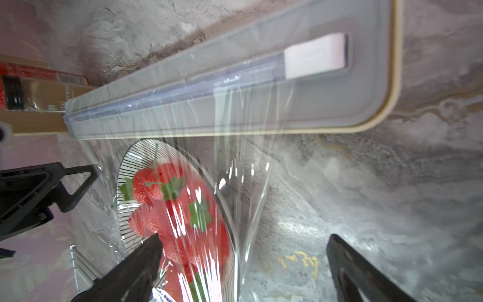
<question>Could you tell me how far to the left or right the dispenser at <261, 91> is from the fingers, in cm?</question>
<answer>right 0.9 centimetres</answer>
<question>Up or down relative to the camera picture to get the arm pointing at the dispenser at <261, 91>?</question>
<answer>up</answer>
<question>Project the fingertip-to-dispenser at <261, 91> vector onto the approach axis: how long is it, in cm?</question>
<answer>about 2.0 centimetres</answer>
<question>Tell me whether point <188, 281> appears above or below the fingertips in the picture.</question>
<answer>below</answer>
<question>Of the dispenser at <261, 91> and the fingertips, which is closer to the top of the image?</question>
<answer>the dispenser at <261, 91></answer>
